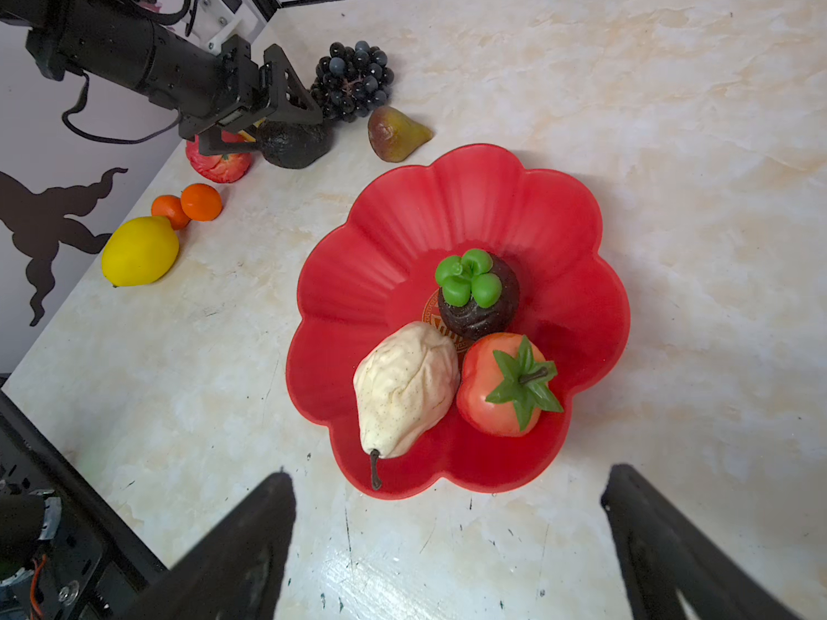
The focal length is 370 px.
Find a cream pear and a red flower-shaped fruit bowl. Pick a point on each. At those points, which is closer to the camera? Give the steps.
Cream pear: pixel (406, 386), depth ≈ 23.4 cm
Red flower-shaped fruit bowl: pixel (450, 201), depth ≈ 33.8 cm
Comparison: 23.4 < 33.8
Closer: cream pear
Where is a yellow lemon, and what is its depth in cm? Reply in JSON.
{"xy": [140, 251], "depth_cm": 43.5}
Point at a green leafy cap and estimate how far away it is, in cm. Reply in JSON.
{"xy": [499, 388], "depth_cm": 20.9}
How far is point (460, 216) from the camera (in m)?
0.34
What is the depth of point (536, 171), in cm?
28.7
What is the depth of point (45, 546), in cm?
33.6
